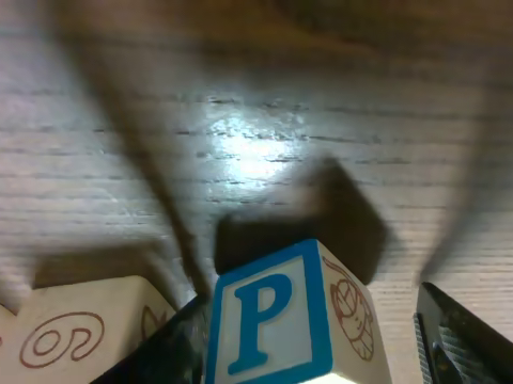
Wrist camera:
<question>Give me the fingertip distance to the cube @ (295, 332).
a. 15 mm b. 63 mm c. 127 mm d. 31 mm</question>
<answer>d</answer>
